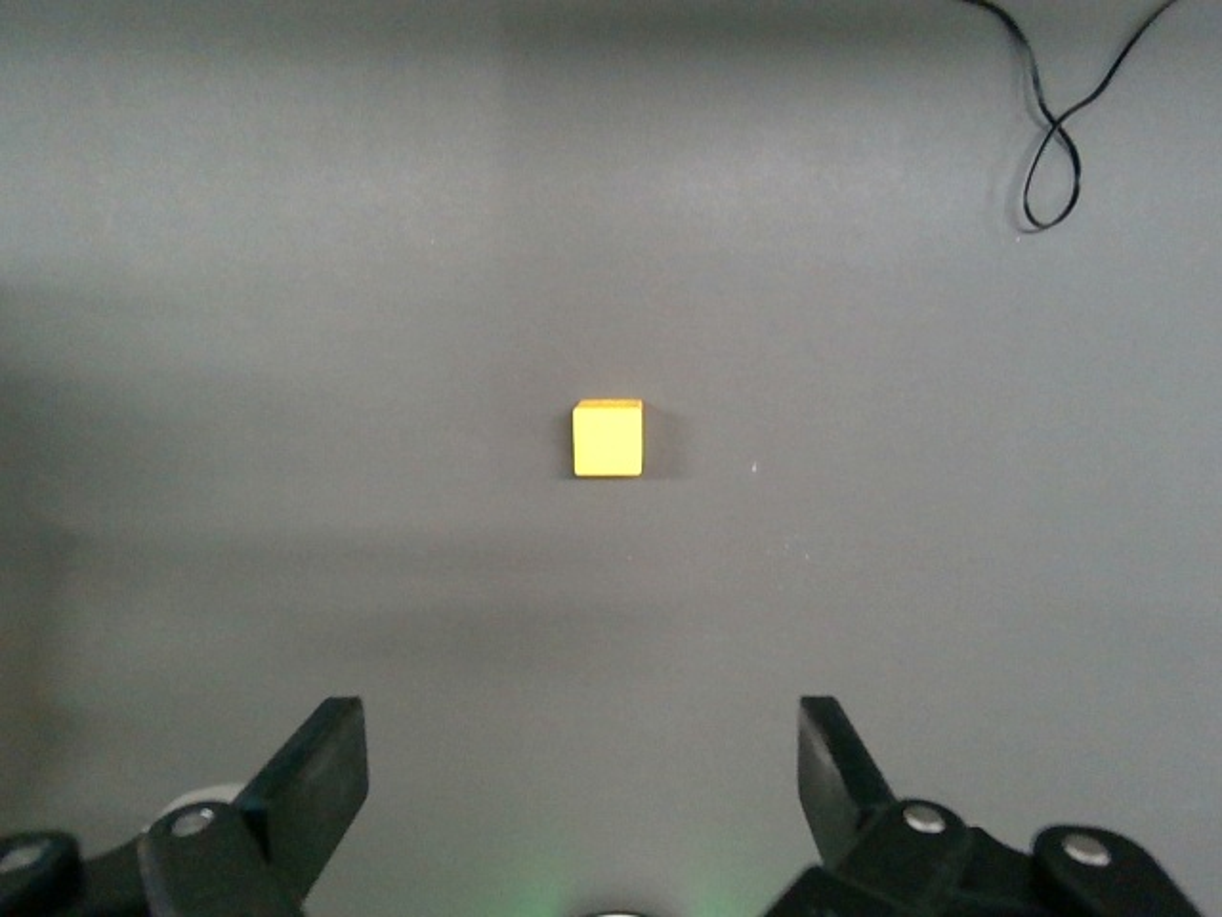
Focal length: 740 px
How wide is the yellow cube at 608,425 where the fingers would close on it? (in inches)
2.0 inches.
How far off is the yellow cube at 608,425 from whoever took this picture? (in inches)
21.4 inches.
